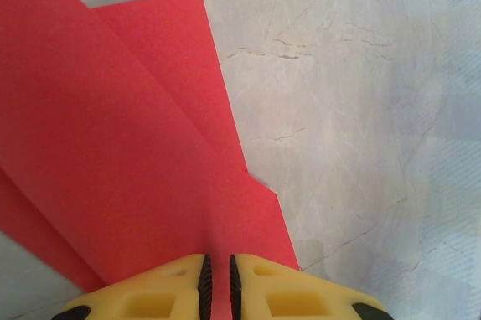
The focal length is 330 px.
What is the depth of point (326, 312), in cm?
6.1
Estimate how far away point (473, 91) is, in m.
0.25
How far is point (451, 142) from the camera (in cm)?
22.8
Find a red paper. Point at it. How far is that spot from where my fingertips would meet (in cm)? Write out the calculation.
Where the fingertips would meet: pixel (219, 270), depth: about 9.3 cm
Red paper: pixel (58, 102), depth: about 6.7 cm
Forward = object depth - fingertip depth = 6.7 - 9.3 = -2.6 cm
Right of the fingertips: about -3.3 cm
Down from the fingertips: about -4.4 cm
Total distance = sqrt(forward^2 + right^2 + down^2) = sqrt((-2.6)^2 + (-3.3)^2 + (-4.4)^2) = 6.1 cm
